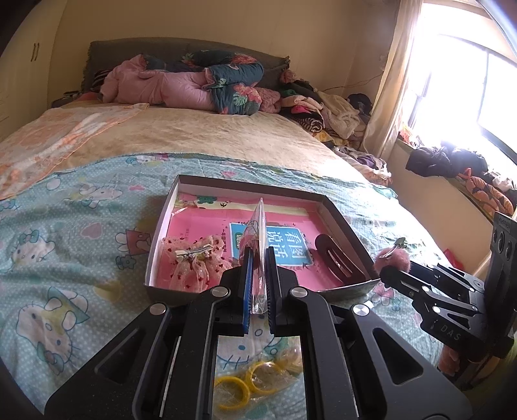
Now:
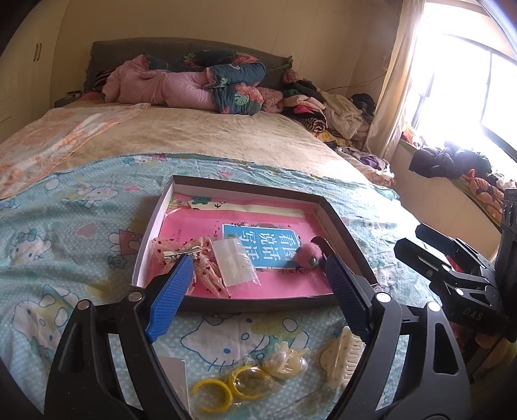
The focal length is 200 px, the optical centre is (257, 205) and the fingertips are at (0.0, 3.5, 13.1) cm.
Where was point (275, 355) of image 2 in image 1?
[290, 349]
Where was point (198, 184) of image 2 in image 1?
[203, 184]
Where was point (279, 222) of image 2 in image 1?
[283, 220]
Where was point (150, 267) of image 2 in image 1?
[160, 267]
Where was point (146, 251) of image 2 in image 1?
[156, 250]
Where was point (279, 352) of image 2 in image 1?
[294, 346]
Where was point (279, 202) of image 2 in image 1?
[282, 201]
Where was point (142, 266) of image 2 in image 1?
[153, 265]
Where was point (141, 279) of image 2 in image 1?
[152, 279]
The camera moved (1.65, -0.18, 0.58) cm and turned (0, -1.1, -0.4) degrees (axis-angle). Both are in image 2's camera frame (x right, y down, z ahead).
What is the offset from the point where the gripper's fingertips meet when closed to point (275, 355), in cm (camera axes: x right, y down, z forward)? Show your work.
Same point in image 1: (290, 349)
Lens distortion: too large to triangulate
Depth by eye: about 13.9 cm
Right of the camera: about 1.5 cm
Down from the camera: about 13.3 cm
Offset = (right, down, depth) - fingertips = (1.5, 13.3, 13.9) - (0.0, 3.5, 13.1) = (1.5, 9.8, 0.8) cm
If I closed now, would that point be between the fingertips? no
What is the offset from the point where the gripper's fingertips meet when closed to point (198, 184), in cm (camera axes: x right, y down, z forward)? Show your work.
Same point in image 1: (203, 184)
Lens distortion: small
Corrected for the turn = (203, 184) rotated by (0, 1.1, 0.4) degrees = (207, 184)
Parallax in x = 207 - 198 = 9 px, too small to triangulate
Depth by eye: about 34.7 cm
Right of the camera: about -10.6 cm
Down from the camera: about -3.8 cm
Offset = (right, down, depth) - fingertips = (-10.6, -3.8, 34.7) - (0.0, 3.5, 13.1) = (-10.6, -7.3, 21.6) cm
If I closed now, would that point be between the fingertips? no
